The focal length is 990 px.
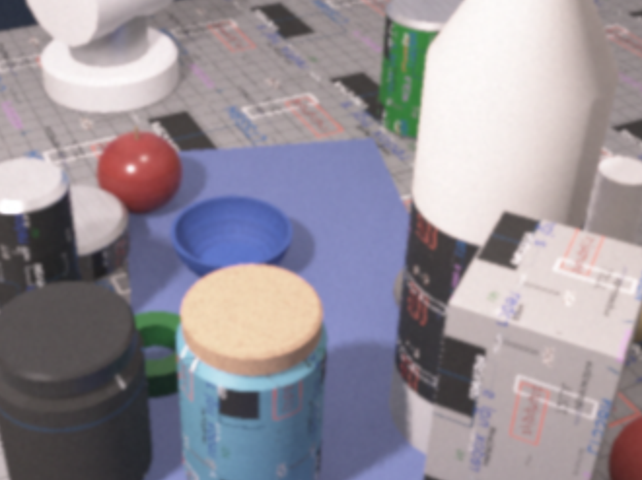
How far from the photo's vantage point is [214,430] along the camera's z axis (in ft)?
1.634

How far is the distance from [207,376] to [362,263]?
260 mm

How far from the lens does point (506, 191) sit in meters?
0.463

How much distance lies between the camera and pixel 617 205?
0.685 m

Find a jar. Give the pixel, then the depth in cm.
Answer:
[71, 397], 48.1 cm

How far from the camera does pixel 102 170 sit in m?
0.728

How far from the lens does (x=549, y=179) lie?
460mm

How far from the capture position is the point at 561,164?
457 mm

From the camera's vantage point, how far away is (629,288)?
406 mm

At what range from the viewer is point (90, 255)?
0.669m

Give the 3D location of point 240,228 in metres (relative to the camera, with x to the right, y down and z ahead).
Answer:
(-0.060, -0.009, 0.730)

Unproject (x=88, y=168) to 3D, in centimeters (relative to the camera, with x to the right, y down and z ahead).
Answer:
(-19.2, -5.9, 80.9)

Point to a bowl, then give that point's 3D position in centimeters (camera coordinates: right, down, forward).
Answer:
[230, 234], at (-6.7, -0.4, 72.9)

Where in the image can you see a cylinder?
[617, 199]
